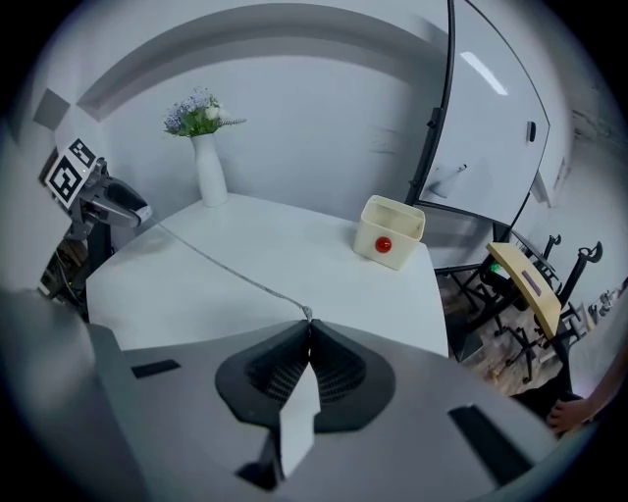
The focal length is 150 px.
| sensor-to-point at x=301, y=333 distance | 9.3 cm. |
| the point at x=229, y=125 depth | 46.8 cm. |
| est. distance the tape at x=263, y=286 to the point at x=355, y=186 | 69.0 cm. |
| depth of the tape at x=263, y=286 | 23.8 cm. |
